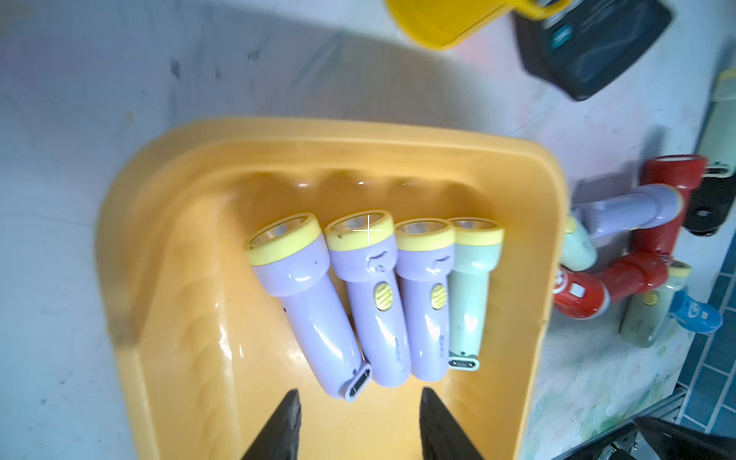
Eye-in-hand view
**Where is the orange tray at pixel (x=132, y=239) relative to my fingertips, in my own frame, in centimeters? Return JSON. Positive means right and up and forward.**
{"right_cm": -8.3, "up_cm": 4.8, "forward_cm": 2.3}

